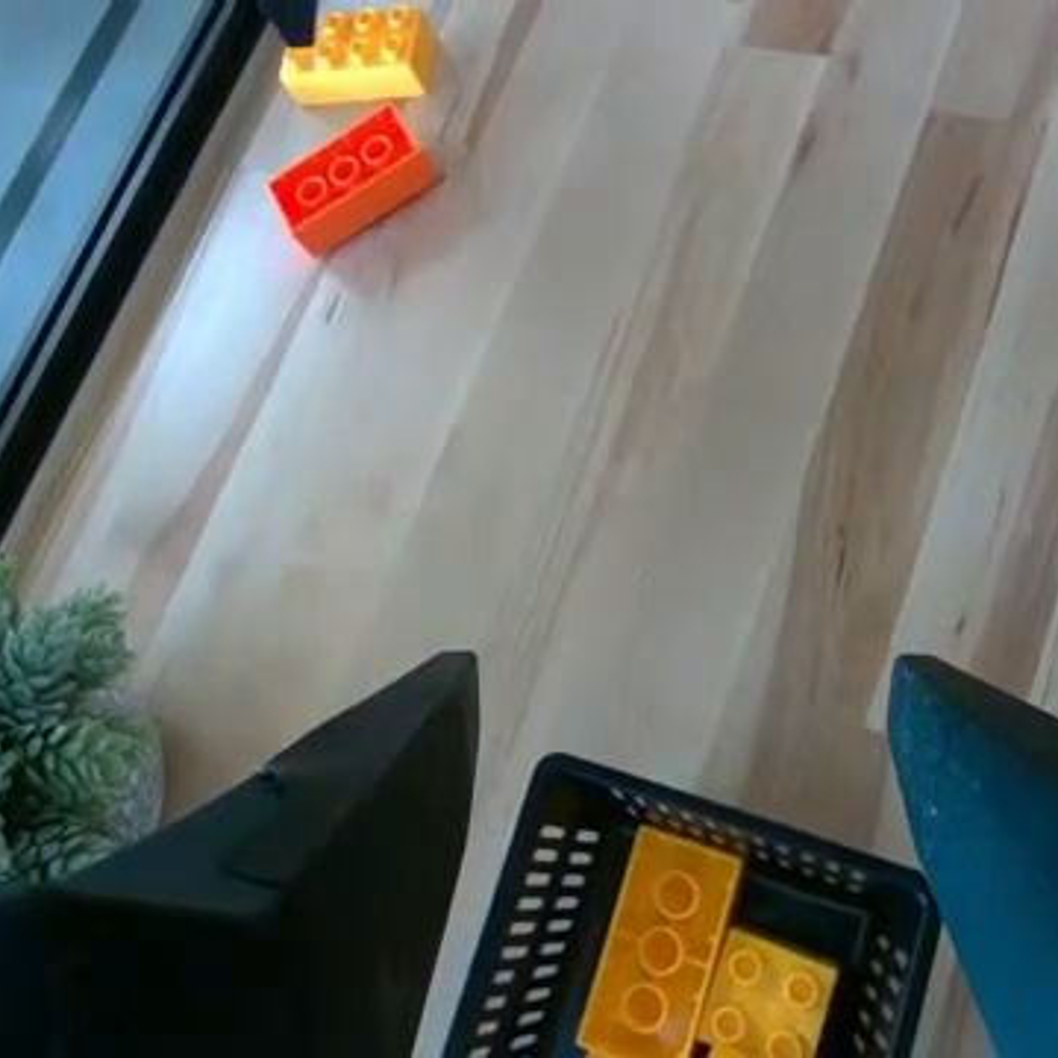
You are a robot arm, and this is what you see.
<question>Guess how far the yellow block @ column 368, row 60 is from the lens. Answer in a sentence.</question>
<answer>The camera depth at the yellow block @ column 368, row 60 is 16.3 in.</answer>
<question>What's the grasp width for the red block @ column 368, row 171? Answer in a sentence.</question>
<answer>The physical width of the red block @ column 368, row 171 comes out to 1.5 in.</answer>
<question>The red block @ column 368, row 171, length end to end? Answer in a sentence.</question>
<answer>At its longest, the red block @ column 368, row 171 measures roughly 2.5 in.</answer>
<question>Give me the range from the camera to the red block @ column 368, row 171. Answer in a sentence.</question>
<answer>The camera is separated from the red block @ column 368, row 171 by 15.7 in.</answer>
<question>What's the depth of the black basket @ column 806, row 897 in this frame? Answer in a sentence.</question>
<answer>The photo places the black basket @ column 806, row 897 at a depth of 11.3 in.</answer>
